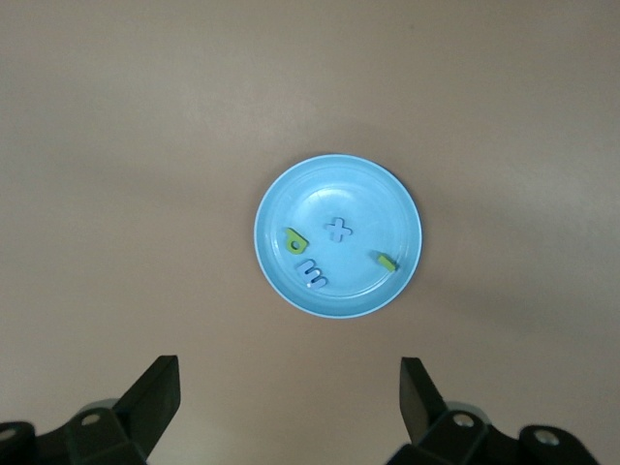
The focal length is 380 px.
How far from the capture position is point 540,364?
1.546 feet

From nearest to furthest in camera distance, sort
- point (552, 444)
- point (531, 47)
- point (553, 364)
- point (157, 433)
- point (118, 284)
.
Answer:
point (552, 444) < point (157, 433) < point (531, 47) < point (553, 364) < point (118, 284)

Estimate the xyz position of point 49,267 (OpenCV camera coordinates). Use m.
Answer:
(-0.382, 0.045, 0.540)

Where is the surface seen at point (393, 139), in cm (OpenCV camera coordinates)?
(9.5, -11.5, 44.1)

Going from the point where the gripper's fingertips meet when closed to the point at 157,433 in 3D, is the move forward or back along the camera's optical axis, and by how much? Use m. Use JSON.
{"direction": "back", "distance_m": 0.033}

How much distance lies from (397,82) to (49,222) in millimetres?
503

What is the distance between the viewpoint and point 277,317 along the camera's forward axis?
19.96 inches

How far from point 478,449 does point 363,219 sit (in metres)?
0.374

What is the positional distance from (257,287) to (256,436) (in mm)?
232

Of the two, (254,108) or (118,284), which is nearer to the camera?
(254,108)

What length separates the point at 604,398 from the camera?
1.538 feet

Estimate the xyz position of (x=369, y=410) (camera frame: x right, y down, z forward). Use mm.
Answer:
(78, 240, 516)

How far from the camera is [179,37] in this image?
450mm

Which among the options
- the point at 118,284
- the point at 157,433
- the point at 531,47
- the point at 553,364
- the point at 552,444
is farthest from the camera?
the point at 118,284

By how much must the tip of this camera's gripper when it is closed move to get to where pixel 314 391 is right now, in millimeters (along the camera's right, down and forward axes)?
(12, 154, 358)

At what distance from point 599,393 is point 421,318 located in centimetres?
23.9

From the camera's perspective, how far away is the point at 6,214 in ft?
1.745

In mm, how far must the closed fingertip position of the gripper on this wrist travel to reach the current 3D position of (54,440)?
87

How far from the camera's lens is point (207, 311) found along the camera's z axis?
0.519 m

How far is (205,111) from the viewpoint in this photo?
46.4 cm

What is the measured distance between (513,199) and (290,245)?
0.272m

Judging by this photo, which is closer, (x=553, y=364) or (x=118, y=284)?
(x=553, y=364)

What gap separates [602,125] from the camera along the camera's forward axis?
40.9 centimetres

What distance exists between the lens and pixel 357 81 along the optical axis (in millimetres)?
434

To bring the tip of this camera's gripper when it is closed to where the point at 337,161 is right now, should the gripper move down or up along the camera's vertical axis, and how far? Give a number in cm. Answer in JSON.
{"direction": "up", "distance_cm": 15.0}

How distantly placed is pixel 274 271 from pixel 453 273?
0.732 feet

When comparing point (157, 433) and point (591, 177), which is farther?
point (591, 177)
